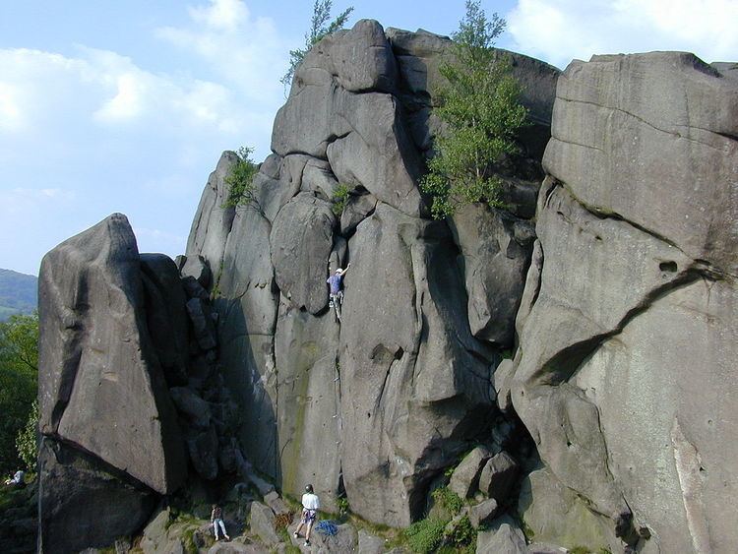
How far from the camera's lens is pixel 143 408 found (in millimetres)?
24109

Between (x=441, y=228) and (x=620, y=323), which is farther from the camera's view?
(x=441, y=228)

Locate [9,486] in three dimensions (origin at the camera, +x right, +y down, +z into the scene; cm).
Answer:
(-1694, 987, 3378)

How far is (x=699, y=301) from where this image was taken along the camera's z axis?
56.9 feet

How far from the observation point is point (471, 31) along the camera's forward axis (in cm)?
2477

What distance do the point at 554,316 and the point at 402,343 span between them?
15.8 feet

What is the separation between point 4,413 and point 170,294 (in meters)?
15.6

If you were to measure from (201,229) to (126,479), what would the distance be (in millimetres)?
12914

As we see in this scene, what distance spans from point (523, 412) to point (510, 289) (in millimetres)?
3991

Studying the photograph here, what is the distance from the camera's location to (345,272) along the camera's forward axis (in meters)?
25.0

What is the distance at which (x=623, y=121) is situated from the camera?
747 inches

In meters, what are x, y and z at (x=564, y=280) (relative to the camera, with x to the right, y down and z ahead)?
(5.61, 0.11, 20.59)

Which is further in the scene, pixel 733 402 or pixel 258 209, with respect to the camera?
pixel 258 209

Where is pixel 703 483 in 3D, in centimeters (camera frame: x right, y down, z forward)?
(790, 488, 1695)

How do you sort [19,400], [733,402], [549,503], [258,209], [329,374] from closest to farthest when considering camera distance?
[733,402] → [549,503] → [329,374] → [258,209] → [19,400]

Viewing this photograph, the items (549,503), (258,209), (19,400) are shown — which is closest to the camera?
(549,503)

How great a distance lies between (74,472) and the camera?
24.5 meters

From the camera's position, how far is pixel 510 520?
21.3 metres

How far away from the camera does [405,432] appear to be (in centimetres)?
2197

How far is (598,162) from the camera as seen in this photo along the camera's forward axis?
1973 cm

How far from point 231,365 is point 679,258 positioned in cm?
1736

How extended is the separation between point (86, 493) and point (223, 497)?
4.66 meters

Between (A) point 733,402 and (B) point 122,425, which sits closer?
(A) point 733,402
